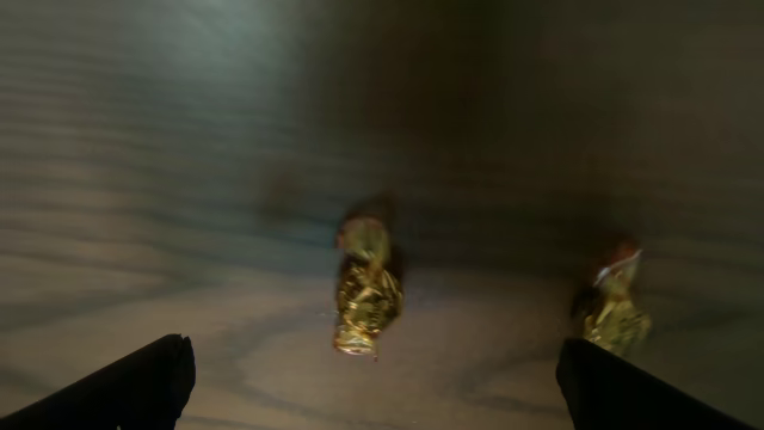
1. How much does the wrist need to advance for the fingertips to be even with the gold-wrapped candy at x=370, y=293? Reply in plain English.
The approach depth from the fingertips to the gold-wrapped candy at x=370, y=293 is about 1.1 inches.
